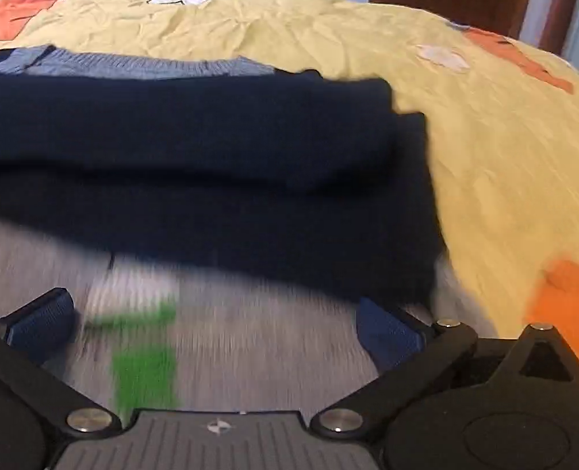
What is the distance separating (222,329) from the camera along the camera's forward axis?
0.450ft

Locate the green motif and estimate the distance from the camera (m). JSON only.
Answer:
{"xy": [142, 362], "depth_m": 0.123}

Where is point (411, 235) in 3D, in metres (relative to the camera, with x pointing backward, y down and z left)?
(-0.173, 0.001, -0.051)

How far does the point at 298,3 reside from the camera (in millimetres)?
416

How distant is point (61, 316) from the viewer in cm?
11.5

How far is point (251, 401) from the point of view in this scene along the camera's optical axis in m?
0.12

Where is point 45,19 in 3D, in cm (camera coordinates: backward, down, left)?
(-31.0, -19.8, 22.0)

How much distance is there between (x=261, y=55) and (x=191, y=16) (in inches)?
3.89

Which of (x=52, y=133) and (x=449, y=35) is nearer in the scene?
(x=52, y=133)

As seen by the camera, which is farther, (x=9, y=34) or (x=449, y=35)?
(x=449, y=35)

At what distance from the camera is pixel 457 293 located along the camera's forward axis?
154mm

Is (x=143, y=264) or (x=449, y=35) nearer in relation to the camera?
(x=143, y=264)

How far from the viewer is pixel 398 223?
178 mm

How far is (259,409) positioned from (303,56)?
0.912ft

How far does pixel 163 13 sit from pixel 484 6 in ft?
6.99

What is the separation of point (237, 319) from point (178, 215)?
51 millimetres

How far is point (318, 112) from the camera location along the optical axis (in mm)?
200

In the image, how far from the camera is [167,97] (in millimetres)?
207
